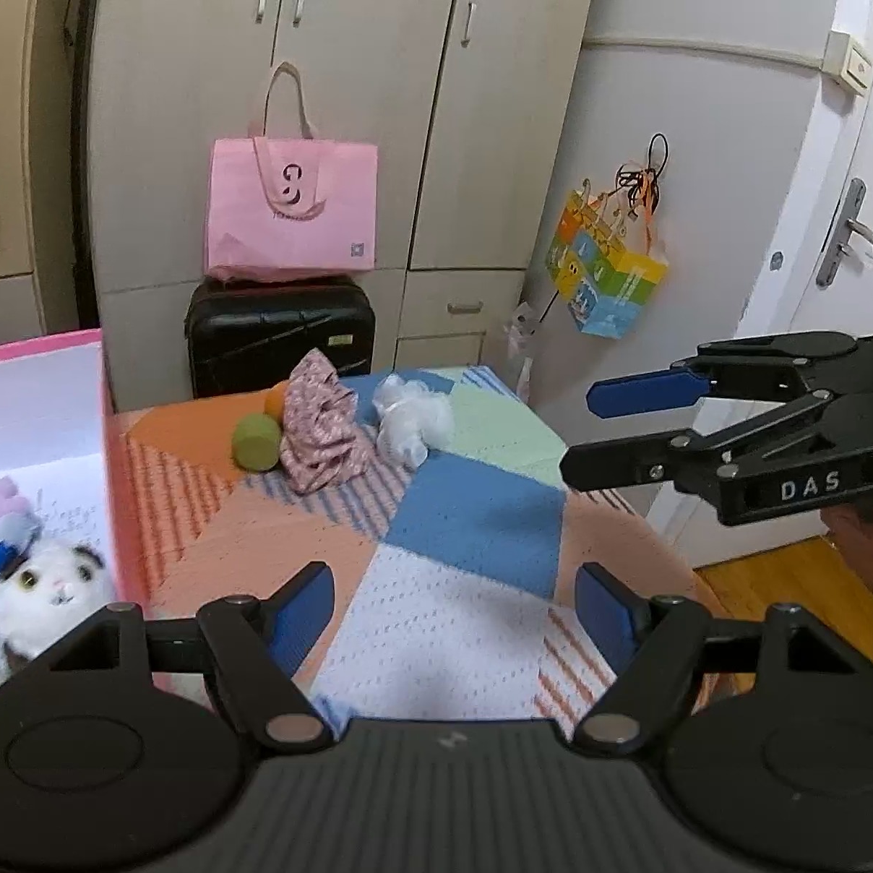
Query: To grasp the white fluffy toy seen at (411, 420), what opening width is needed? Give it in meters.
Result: 0.068 meters
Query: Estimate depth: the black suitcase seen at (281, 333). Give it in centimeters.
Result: 90.2 centimeters
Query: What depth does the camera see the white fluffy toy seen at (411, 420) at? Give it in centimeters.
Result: 40.9 centimeters
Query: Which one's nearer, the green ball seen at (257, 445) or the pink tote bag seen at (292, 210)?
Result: The green ball
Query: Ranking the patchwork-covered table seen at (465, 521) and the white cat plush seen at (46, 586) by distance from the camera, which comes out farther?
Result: The patchwork-covered table
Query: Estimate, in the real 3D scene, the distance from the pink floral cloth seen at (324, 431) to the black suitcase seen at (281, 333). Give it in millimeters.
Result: 607 millimeters
